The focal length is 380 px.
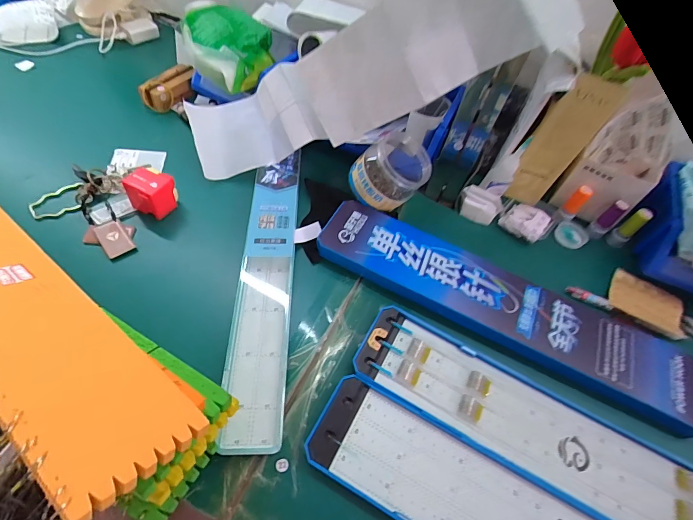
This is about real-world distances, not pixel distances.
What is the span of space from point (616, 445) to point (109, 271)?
55.6 centimetres

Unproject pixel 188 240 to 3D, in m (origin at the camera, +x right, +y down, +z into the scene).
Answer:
(-0.195, -0.024, 0.467)

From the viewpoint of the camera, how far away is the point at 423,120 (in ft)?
1.701

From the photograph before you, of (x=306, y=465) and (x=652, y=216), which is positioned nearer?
(x=306, y=465)

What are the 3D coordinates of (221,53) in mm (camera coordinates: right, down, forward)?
(-177, -292, 533)

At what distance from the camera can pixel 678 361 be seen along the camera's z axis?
423 millimetres

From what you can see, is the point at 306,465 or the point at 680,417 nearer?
the point at 306,465

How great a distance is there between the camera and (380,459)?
338mm

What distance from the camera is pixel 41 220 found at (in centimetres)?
44.6

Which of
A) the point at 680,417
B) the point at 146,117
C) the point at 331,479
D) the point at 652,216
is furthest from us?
the point at 146,117

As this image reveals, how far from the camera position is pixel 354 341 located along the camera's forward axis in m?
0.404

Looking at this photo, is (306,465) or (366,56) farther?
(366,56)

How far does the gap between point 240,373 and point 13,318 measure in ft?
0.589

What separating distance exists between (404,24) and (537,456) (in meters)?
0.434

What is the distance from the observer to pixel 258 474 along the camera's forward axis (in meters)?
0.321

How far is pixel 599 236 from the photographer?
54.9cm

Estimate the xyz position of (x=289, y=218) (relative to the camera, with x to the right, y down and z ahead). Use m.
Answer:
(-0.070, -0.051, 0.463)

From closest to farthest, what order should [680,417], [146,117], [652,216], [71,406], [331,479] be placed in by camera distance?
1. [71,406]
2. [331,479]
3. [680,417]
4. [652,216]
5. [146,117]

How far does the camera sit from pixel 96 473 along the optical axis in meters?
0.200

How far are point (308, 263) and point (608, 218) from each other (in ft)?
1.439

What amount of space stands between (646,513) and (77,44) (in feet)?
3.387

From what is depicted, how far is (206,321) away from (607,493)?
1.357 ft

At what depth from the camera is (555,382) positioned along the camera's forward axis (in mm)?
399
